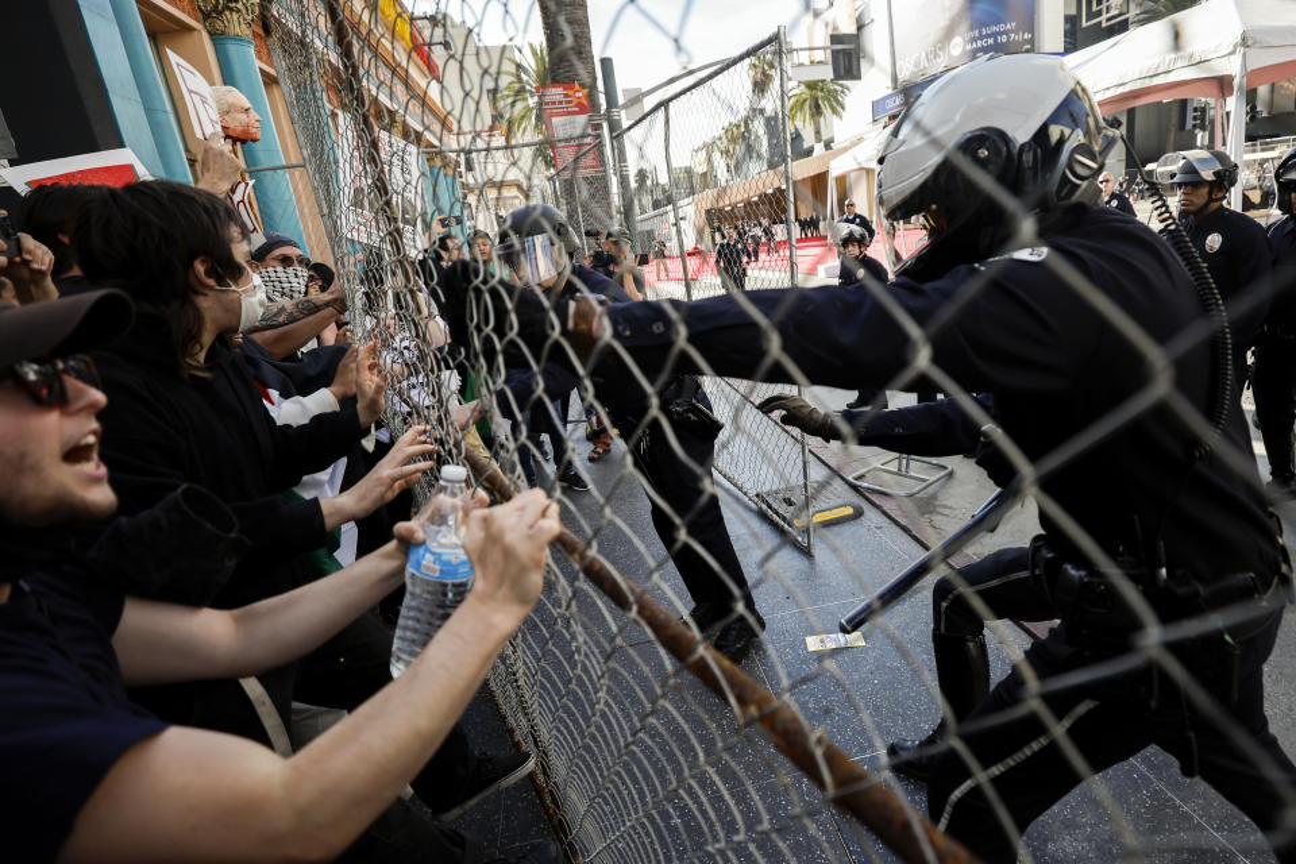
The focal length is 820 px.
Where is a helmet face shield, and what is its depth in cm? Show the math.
Pixel: (1196, 168)
Edge pixels: (1157, 166), (1237, 170)
Span in the image = sqrt((1237 - 1157)**2 + (170 - 166)**2) = 80 px
Real span ~ 22.2 cm
Distance from the camera = focal length * real span / span in the image = 820 * 22.2 / 80 = 227.6 cm
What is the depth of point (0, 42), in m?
2.40
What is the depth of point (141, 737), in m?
0.56
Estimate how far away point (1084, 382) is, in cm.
73.8
